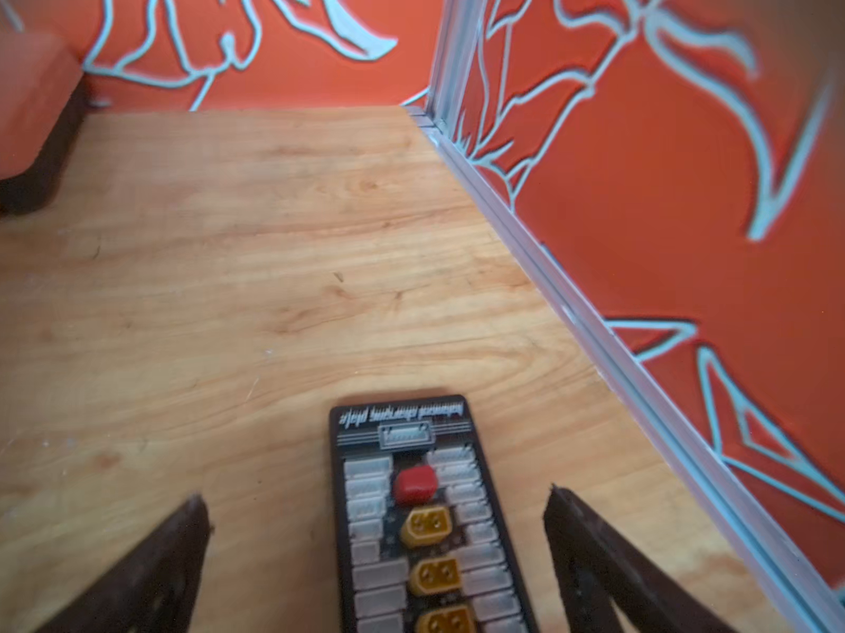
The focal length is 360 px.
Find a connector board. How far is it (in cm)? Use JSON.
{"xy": [429, 568], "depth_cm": 12.6}
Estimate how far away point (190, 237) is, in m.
0.253
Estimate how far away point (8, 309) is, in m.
0.200
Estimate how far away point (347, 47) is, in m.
0.401
